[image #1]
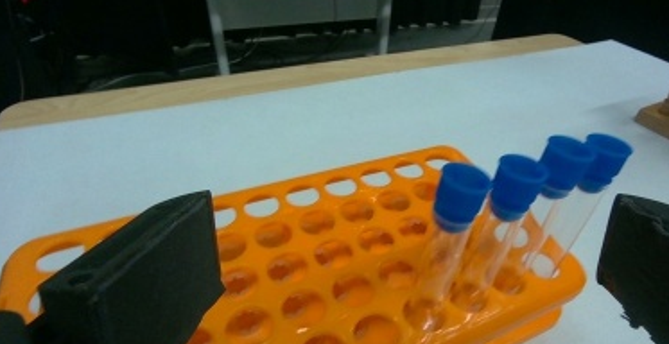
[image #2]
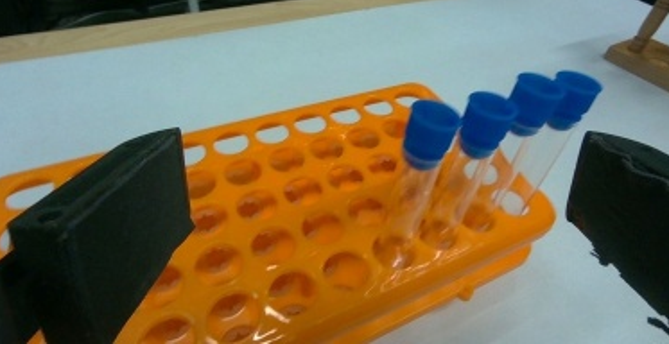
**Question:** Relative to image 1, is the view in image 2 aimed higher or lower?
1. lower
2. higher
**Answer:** 1.

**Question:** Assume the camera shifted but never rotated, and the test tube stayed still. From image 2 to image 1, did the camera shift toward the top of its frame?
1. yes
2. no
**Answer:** 1.

